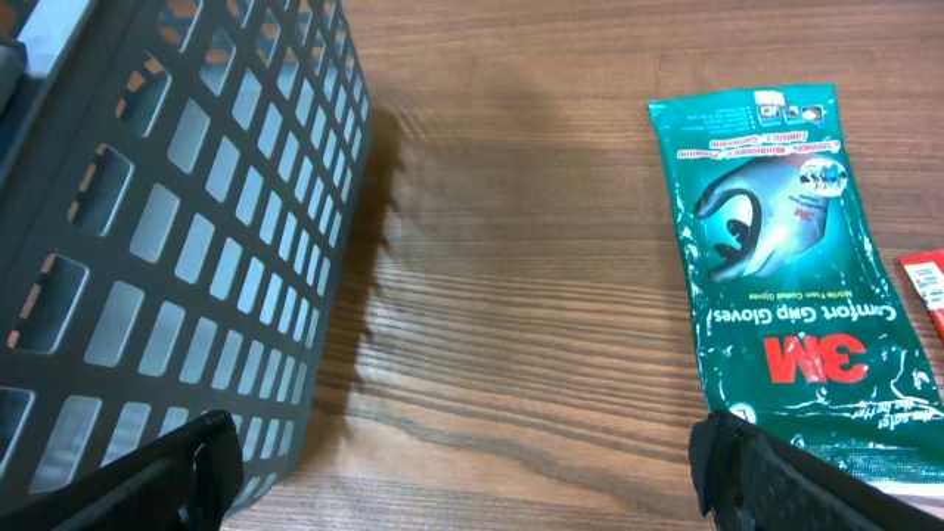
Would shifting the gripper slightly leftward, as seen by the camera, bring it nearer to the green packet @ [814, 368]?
no

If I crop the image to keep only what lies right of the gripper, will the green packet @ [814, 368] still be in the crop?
yes

